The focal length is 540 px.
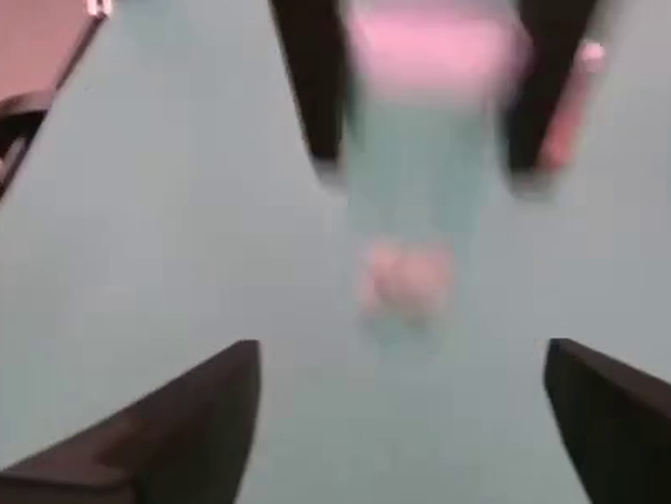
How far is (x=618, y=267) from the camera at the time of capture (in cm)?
22.6

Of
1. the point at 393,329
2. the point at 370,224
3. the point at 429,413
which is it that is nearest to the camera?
the point at 429,413

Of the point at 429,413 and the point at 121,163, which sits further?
the point at 121,163

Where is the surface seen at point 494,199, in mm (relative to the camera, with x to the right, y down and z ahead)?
(78, -25, 260)

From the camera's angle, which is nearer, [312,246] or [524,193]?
[312,246]

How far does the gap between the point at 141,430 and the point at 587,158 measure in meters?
0.279

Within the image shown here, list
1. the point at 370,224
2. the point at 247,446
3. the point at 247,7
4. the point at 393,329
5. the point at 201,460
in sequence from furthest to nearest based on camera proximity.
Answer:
the point at 247,7
the point at 370,224
the point at 393,329
the point at 247,446
the point at 201,460

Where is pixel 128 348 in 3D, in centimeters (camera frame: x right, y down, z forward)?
(-7.7, 3.6, 20.1)

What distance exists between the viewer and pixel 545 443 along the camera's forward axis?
6.70 inches

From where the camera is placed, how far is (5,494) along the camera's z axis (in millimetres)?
40

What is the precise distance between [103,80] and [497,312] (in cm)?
28.8

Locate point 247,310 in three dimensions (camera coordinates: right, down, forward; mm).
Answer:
(-35, 24, 213)

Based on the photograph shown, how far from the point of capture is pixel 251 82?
34.5 centimetres

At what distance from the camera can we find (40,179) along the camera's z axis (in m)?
0.275

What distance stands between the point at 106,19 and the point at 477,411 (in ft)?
1.335

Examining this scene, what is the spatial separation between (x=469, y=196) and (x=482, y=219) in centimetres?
1.8

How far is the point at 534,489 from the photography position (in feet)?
0.524

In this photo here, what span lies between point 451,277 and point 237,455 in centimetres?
15.1

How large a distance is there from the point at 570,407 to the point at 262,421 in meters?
0.112

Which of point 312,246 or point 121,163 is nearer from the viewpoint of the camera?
point 312,246

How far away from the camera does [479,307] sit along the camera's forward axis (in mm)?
212

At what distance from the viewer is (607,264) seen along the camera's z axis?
0.746ft

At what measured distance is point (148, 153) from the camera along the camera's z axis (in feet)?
0.955
